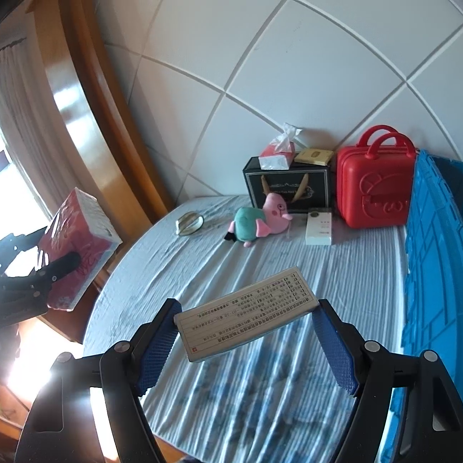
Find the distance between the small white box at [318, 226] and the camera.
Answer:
62.8 centimeters.
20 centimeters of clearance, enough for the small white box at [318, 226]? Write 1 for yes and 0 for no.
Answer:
1
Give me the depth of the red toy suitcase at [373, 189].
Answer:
49.9 centimeters.
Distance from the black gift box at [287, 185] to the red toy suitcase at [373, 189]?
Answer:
27.3 centimeters.
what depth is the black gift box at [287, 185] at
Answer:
67.6 centimeters.
